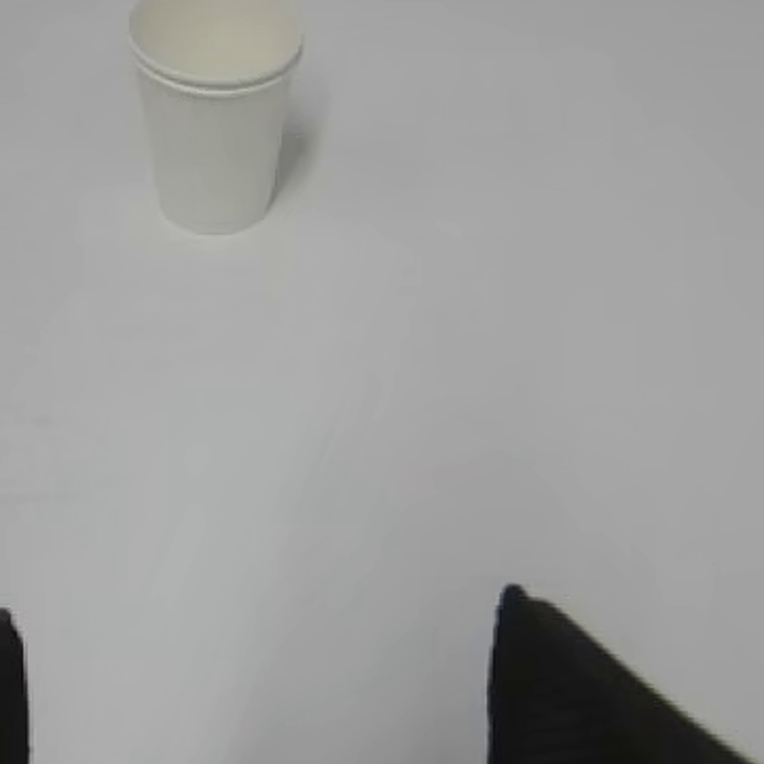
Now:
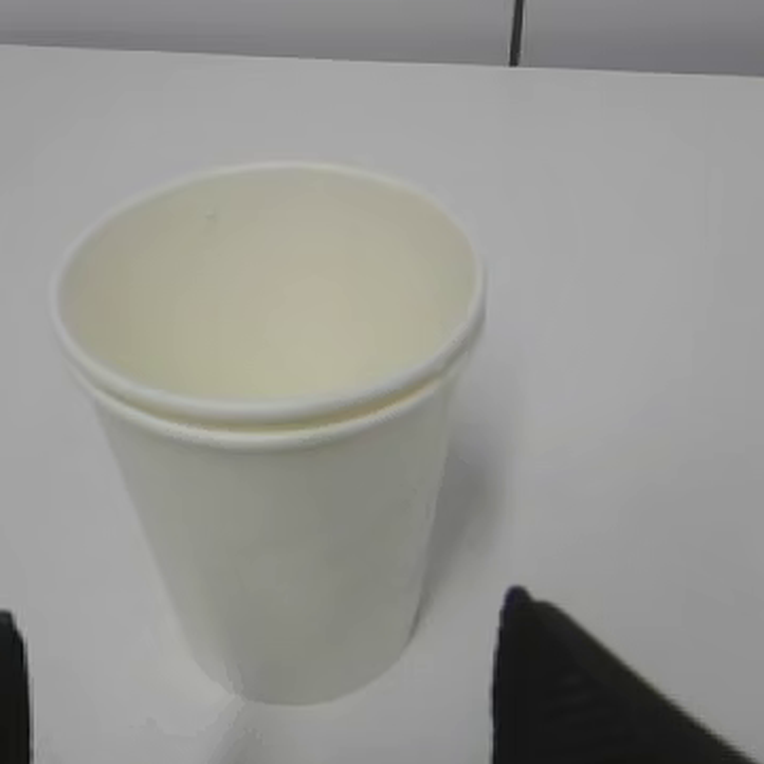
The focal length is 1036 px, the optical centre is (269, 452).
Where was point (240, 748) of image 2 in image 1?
[184, 251]
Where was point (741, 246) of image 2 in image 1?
[459, 27]
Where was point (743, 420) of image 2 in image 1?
[435, 122]
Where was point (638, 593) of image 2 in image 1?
[368, 197]
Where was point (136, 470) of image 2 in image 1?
[152, 108]
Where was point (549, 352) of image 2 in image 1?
[345, 81]
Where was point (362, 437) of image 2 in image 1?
[247, 95]
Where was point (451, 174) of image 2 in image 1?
out of view
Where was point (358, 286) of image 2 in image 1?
[246, 34]
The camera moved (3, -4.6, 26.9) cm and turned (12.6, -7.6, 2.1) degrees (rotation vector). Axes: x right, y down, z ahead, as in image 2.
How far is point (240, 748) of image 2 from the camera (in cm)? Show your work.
Match in image 1: (184, 251)
Lens distortion: small
With the camera's turn undone = (184, 251) rotated by (-12.6, 7.6, -2.1) degrees = (319, 482)
Shift in y = 482 − 748 = -266 px
Pixels from centre = 482 − 452 = 30 px
Depth = (focal length × move down − pixels from centre × move ahead) / shift = (1036 × (-4.6) − 30 × 26.9) / (-266) = (-4765.6 − 807) / (-266) = -5572.6 / (-266) = 20.9 cm
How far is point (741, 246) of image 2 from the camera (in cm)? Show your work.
Match in image 1: (459, 27)
Lens distortion: small
With the camera's turn undone = (459, 27) rotated by (-12.6, 7.6, -2.1) degrees = (577, 257)
Shift in x = 577 − 741 = -164 px
Pixels from centre = 577 − 269 = 308 px
Depth = (focal length × move right − pixels from centre × move ahead) / shift = (1036 × 3 − 308 × 26.9) / (-164) = (3108 − 8285.2) / (-164) = -5177.2 / (-164) = 31.6 cm
